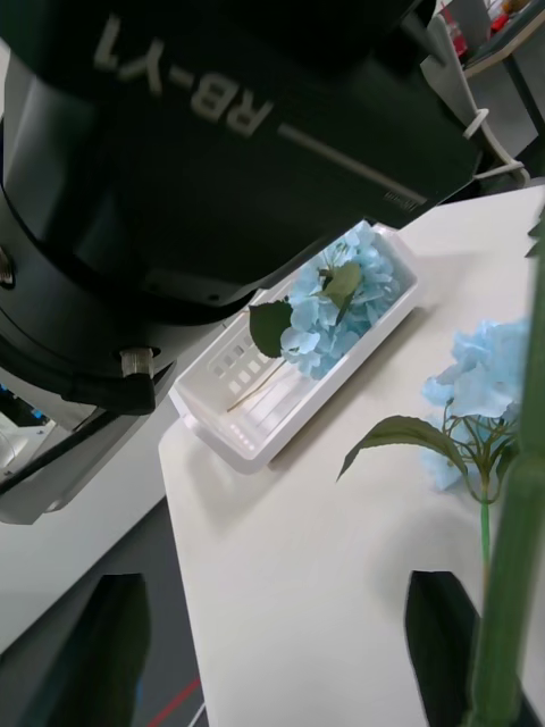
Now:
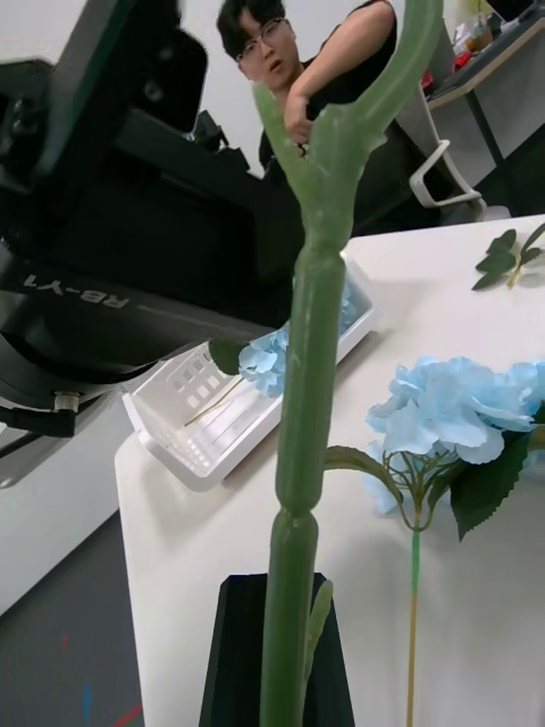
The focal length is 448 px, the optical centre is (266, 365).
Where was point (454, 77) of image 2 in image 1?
[490, 43]
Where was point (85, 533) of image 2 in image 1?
[131, 523]
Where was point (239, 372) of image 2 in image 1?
[281, 354]
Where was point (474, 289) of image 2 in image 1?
[527, 256]
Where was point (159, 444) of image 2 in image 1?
[205, 428]
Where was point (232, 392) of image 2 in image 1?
[273, 376]
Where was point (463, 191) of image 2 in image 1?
[504, 162]
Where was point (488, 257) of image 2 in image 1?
[540, 222]
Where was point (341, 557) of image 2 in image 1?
[399, 535]
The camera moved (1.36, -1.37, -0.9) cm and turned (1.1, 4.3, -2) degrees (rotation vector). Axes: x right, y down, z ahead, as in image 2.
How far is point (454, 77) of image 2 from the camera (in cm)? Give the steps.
Match in image 1: (490, 43)
Lens distortion: small
Without the rotation = (490, 43) rotated by (-1.1, -4.3, 2) degrees = (457, 74)
Parallax in x = 457 - 454 = 3 px, too small to triangulate
Depth by eye ~ 185.2 cm
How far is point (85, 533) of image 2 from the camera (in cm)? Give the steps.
Match in image 1: (131, 523)
Lens distortion: small
Without the rotation = (131, 523) rotated by (-1.1, -4.3, 2) degrees = (86, 532)
Parallax in x = 86 - 85 = 1 px, too small to triangulate
Depth by eye ~ 244.9 cm
